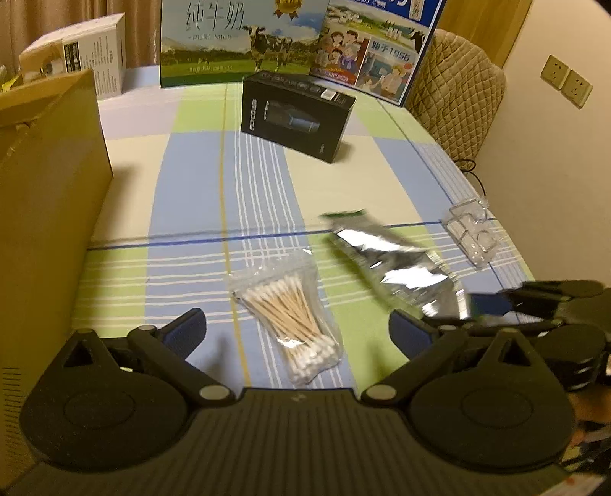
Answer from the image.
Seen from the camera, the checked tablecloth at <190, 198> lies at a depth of 260 mm.
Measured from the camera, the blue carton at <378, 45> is 426 mm away.
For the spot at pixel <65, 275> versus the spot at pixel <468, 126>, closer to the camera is the spot at pixel <65, 275>.
